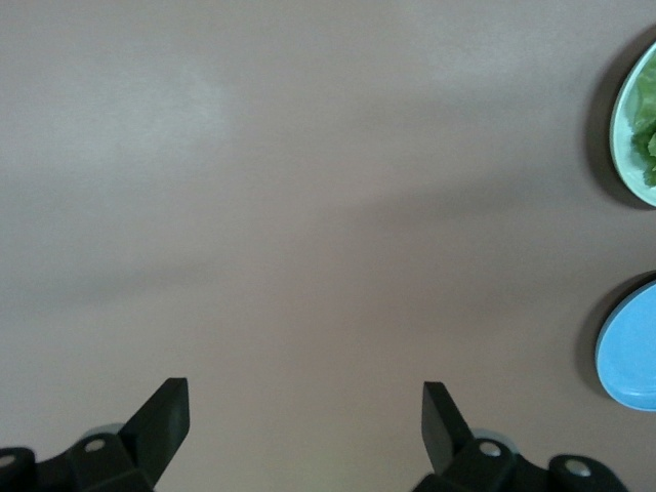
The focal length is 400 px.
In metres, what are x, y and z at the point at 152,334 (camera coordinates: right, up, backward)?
(-0.211, -0.100, -0.467)

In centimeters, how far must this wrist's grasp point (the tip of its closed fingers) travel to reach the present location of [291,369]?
33.8

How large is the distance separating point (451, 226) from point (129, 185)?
34.7 cm

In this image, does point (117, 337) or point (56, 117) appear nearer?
point (56, 117)

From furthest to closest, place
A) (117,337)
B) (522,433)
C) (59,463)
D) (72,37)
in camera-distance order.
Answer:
(522,433) → (117,337) → (72,37) → (59,463)

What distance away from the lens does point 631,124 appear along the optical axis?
0.408 metres

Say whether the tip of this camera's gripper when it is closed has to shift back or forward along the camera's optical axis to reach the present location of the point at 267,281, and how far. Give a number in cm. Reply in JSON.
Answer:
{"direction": "forward", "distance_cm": 28.7}

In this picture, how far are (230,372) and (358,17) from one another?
41.5 cm

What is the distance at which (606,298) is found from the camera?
1.565 ft

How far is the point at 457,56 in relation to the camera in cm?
38.7

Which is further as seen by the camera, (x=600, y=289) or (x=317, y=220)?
(x=600, y=289)

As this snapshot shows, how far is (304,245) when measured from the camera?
0.439 m

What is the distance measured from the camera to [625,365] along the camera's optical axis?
0.492m

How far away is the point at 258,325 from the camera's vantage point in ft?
1.536

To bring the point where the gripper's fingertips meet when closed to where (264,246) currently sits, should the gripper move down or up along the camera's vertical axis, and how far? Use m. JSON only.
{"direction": "up", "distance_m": 0.067}

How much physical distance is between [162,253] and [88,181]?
0.103 m

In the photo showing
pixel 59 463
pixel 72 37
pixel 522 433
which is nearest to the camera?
pixel 59 463

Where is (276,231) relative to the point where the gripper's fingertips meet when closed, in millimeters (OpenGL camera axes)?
(-49, 83, -269)

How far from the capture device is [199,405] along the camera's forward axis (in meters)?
0.500

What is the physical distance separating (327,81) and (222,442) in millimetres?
461

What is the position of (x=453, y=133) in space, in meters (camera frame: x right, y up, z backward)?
(0.126, 0.121, -0.409)

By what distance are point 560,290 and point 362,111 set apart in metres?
0.315

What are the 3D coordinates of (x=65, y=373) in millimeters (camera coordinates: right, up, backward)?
(-324, -150, -479)

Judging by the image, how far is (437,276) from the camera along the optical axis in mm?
458

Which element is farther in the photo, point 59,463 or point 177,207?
point 177,207

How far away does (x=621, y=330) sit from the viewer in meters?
0.476

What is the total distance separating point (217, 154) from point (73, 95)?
146mm
